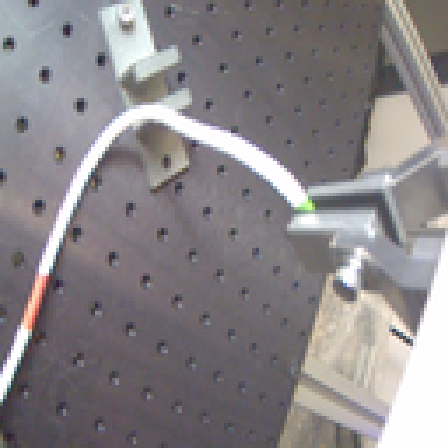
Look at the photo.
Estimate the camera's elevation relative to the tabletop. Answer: 20.7 centimeters
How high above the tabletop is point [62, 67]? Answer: 0.0 centimeters
